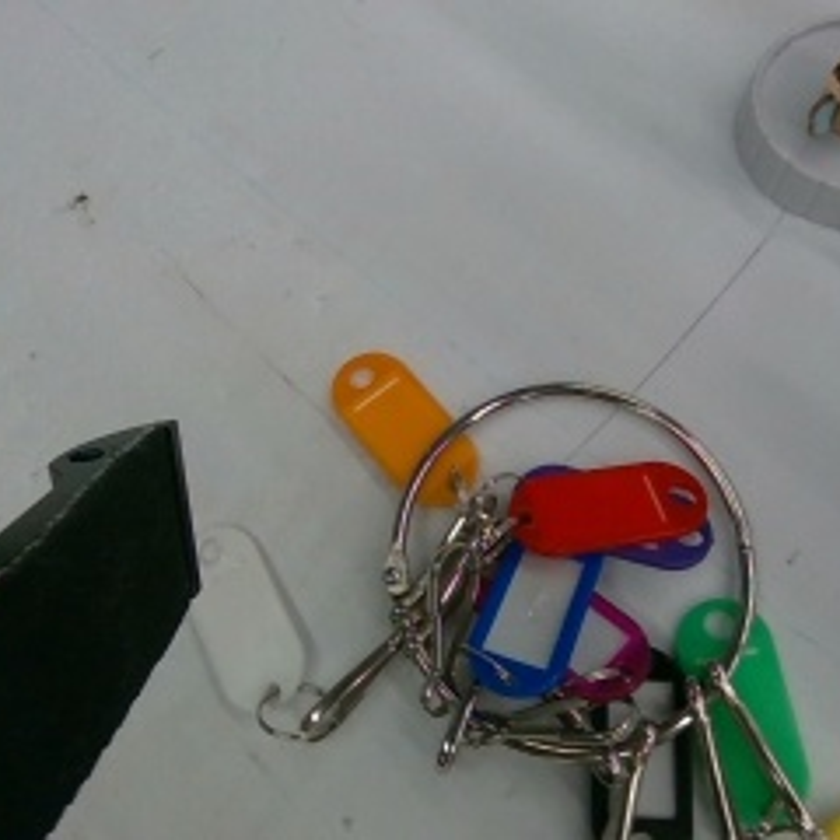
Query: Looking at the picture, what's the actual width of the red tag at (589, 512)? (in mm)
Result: About 19 mm.
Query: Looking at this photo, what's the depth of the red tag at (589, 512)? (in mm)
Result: About 175 mm from the camera.
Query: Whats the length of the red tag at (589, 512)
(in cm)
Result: Estimated 4.5 cm.
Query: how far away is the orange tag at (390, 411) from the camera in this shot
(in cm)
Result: The orange tag at (390, 411) sits about 19.9 cm away.
